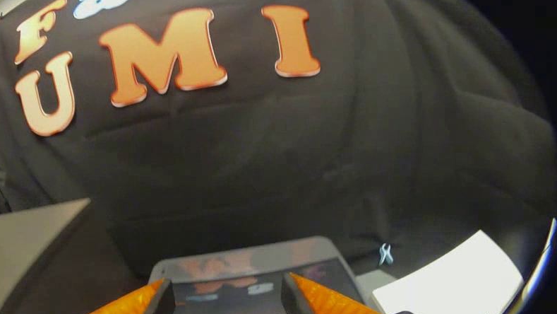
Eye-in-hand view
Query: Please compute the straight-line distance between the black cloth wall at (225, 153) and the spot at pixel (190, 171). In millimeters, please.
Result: Just about 138 millimeters.
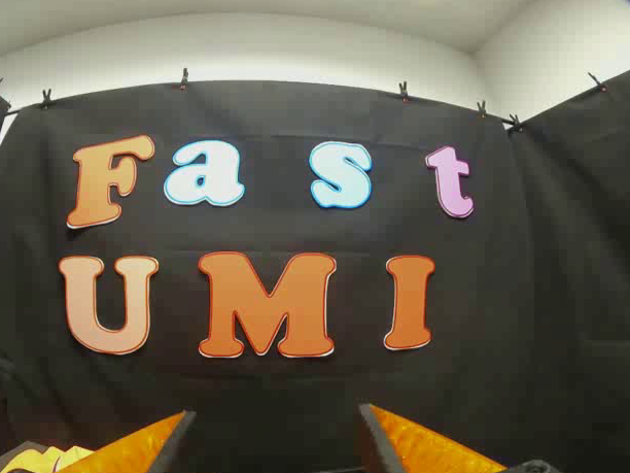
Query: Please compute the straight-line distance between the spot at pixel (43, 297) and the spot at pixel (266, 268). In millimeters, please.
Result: Just about 717 millimeters.
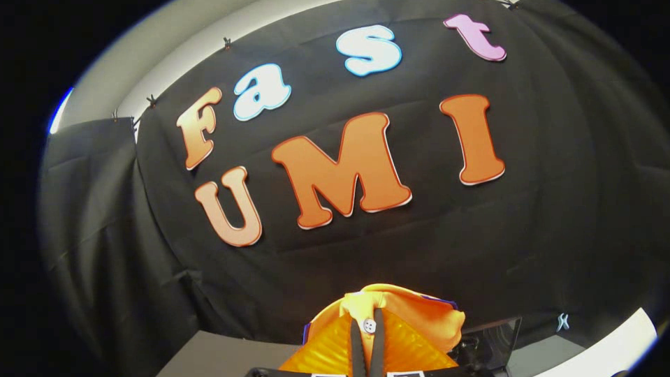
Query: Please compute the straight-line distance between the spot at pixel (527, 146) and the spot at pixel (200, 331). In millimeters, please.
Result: Just about 1302 millimeters.
